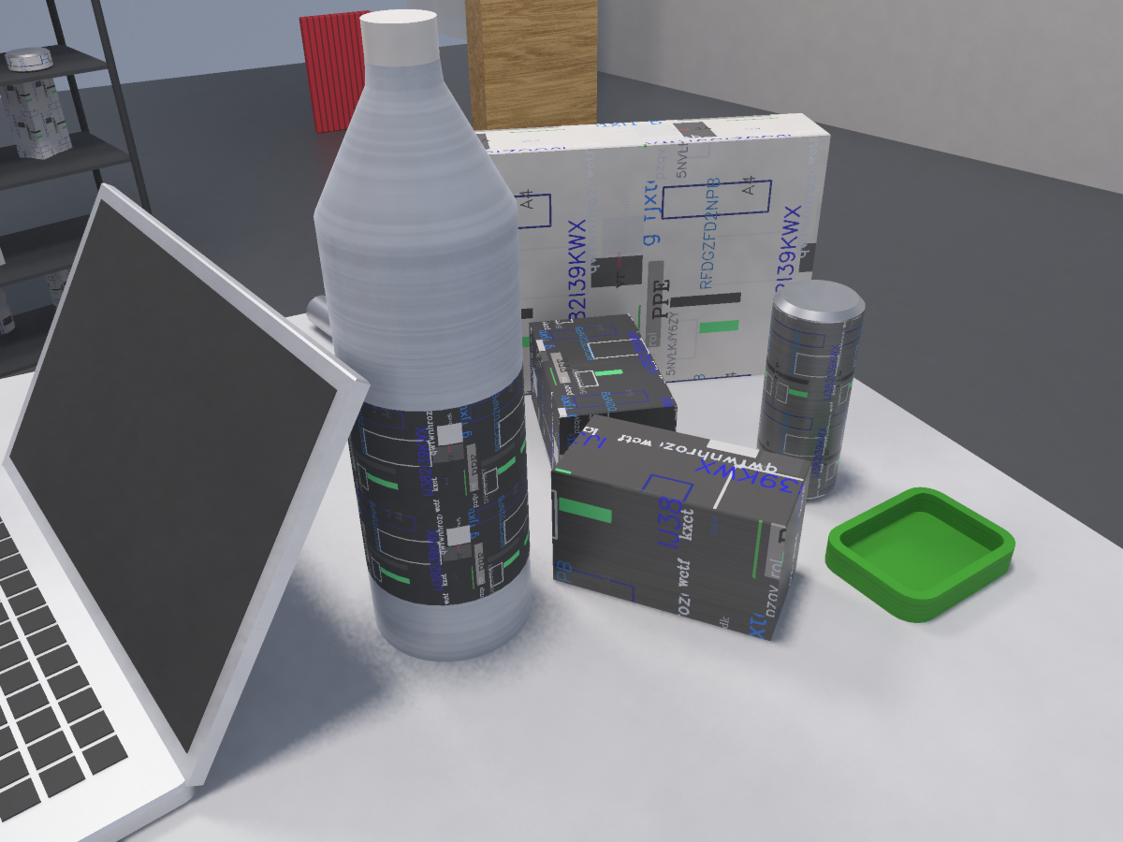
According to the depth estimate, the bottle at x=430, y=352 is 41.8cm from the camera.
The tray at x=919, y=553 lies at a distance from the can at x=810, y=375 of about 12.4cm.
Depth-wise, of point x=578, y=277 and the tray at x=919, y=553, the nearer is the tray at x=919, y=553.
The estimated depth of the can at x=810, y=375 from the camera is 57.8cm.
